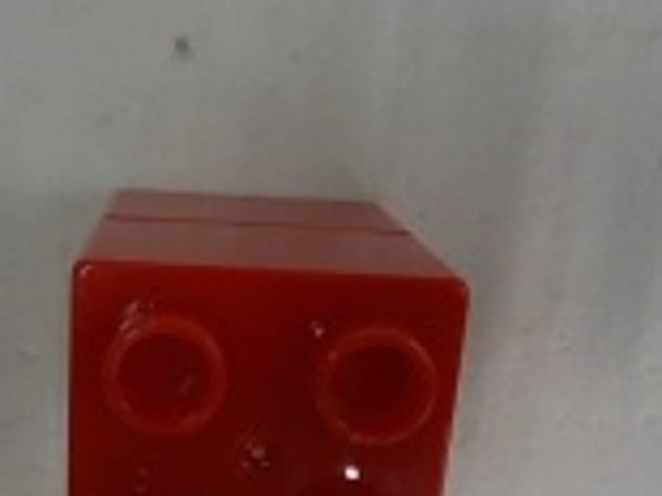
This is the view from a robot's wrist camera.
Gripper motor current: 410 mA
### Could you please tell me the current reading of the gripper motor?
The gripper motor current reads 410 mA.

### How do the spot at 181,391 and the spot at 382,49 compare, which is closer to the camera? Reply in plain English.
That's the spot at 181,391.

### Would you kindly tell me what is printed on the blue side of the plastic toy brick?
The plastic toy brick is actually red rather than blue, and no printing is visible on it.

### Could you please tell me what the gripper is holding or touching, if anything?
No gripper is visible in the photo, so I can't see it holding or touching anything.

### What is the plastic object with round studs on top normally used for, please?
Building toy structures.

